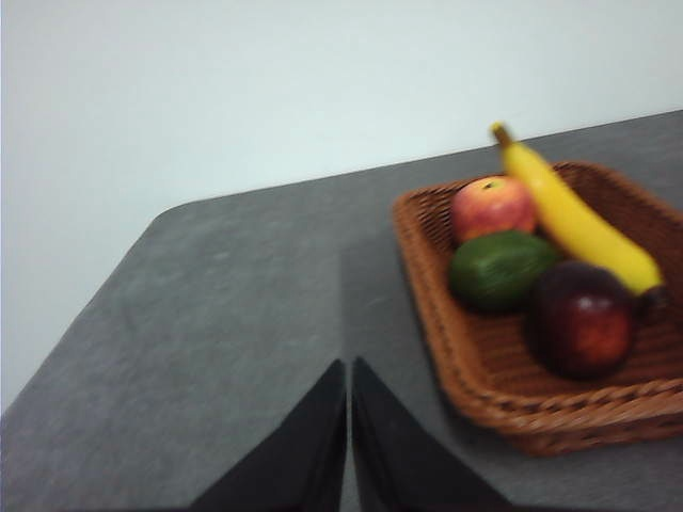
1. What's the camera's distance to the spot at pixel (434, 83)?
Around 67.7 centimetres.
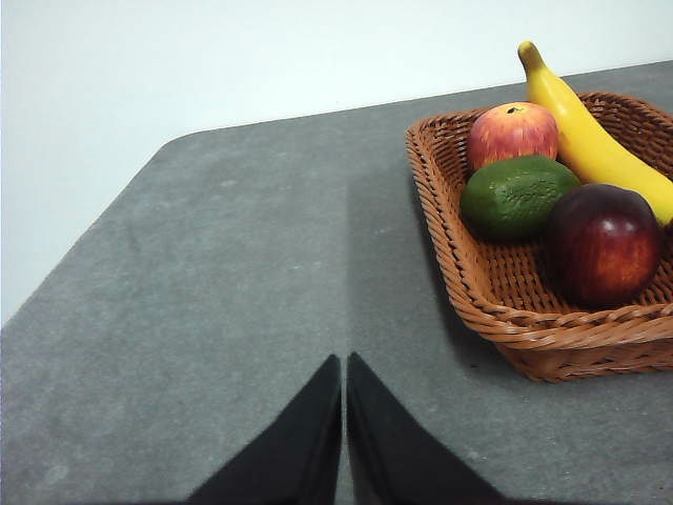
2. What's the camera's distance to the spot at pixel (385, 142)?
Around 57.6 centimetres.
